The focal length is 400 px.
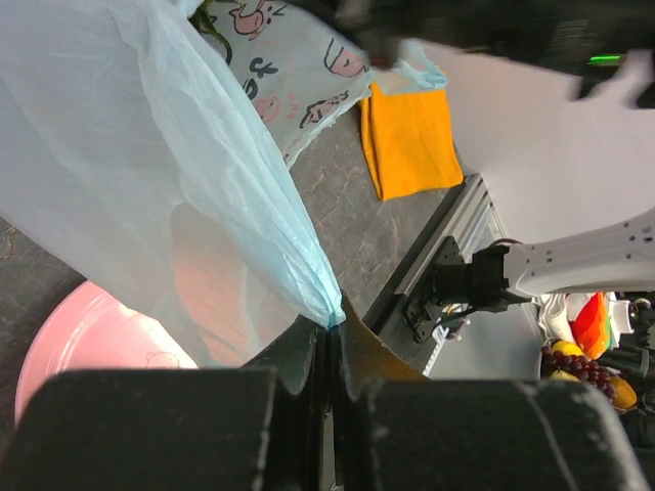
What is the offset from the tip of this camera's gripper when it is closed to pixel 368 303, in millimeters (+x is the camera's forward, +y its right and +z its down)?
(391, 49, 57)

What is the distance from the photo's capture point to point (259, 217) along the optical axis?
0.111 metres

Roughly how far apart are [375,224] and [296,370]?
499 millimetres

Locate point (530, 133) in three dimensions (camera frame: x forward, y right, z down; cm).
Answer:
(73.3, 36.3, -20.9)

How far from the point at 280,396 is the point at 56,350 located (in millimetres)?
300

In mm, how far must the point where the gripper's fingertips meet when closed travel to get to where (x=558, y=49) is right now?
154

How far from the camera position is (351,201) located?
1.768ft

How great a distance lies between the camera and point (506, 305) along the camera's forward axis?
1.833 ft

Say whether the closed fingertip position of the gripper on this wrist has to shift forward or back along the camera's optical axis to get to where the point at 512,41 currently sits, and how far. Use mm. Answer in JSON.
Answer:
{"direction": "forward", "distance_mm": 36}

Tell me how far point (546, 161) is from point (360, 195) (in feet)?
1.383

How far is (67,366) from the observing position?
278 millimetres

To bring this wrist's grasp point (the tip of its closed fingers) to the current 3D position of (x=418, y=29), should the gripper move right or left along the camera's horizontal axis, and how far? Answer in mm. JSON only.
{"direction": "right", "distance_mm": 43}

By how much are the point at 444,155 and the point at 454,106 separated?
0.460ft

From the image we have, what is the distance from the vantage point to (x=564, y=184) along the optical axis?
2.485 feet

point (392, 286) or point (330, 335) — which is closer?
point (330, 335)

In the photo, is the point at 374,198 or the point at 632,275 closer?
the point at 632,275

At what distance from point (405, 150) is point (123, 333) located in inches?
18.50

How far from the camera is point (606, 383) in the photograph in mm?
825

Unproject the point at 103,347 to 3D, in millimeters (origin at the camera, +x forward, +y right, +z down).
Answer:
(301, -174, 76)

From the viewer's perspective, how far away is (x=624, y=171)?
0.686m

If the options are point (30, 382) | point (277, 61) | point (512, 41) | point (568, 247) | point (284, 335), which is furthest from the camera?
point (568, 247)

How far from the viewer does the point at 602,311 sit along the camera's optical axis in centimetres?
100.0

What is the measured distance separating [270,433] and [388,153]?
22.78 inches

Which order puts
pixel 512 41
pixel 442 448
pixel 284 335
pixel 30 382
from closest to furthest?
pixel 442 448 < pixel 284 335 < pixel 512 41 < pixel 30 382

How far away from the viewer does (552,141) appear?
0.722 metres

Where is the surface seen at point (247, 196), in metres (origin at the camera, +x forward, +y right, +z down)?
(0.112, -0.024, -0.014)

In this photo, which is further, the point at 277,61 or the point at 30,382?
the point at 277,61
